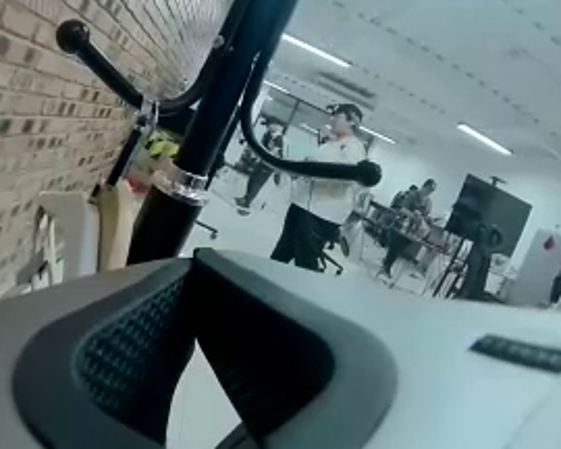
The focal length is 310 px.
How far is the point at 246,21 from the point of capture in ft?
0.70

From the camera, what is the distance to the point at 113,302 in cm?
8.2

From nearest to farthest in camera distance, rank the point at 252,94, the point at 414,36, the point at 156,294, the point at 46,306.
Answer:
the point at 46,306 < the point at 156,294 < the point at 252,94 < the point at 414,36

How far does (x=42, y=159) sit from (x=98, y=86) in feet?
1.08

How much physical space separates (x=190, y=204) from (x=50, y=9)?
590 millimetres

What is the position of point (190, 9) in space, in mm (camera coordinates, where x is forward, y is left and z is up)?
(1440, 470, 1207)

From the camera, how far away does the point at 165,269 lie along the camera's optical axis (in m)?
0.10

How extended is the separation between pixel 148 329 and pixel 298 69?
4824 mm

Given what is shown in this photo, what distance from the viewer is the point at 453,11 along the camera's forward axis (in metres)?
2.35

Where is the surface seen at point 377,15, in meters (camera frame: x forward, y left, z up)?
(2.846, -1.143, 2.052)

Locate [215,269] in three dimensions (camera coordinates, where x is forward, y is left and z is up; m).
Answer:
(0.107, 0.021, -0.015)

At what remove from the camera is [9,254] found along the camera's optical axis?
33.69 inches

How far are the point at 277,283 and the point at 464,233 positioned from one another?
13.118 feet

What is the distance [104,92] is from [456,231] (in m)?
3.73

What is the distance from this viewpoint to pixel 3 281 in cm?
90.1

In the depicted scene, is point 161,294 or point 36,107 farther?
point 36,107

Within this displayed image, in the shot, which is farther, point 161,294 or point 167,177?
point 167,177

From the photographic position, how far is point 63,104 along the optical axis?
707 mm

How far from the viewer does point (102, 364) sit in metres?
0.07

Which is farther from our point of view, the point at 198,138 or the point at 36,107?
the point at 36,107

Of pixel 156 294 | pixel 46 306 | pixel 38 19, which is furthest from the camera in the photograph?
pixel 38 19

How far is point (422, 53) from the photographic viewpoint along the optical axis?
3.29 metres

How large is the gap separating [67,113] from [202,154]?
80.5 centimetres
